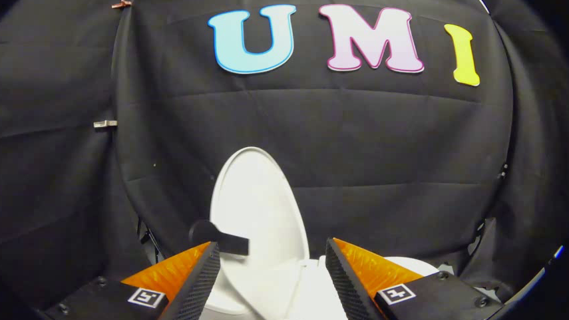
<question>In terms of distance to the camera, which is greater: the spot at pixel (x=387, y=294) or the spot at pixel (x=392, y=196)?</question>
<answer>spot at pixel (x=392, y=196)</answer>
<question>In terms of distance to the camera, which is greater: the spot at pixel (x=146, y=58) or the spot at pixel (x=348, y=9)?</question>
<answer>spot at pixel (x=146, y=58)</answer>
<question>In terms of distance to the camera, which is greater: the spot at pixel (x=391, y=68) or the spot at pixel (x=152, y=112)?</question>
<answer>spot at pixel (x=152, y=112)</answer>
<question>Could you estimate how far the spot at pixel (x=280, y=104) is from the camera in mm? Just the number.</question>
<answer>736</answer>
<question>Please compute the straight-line distance between the spot at pixel (x=280, y=104) and the spot at pixel (x=146, y=58). In mm, please. Just the number.</question>
<answer>653</answer>
<question>Any idea how far the spot at pixel (x=152, y=112) is from the spot at pixel (x=387, y=294) in mm? Just the number.</question>
<answer>994</answer>
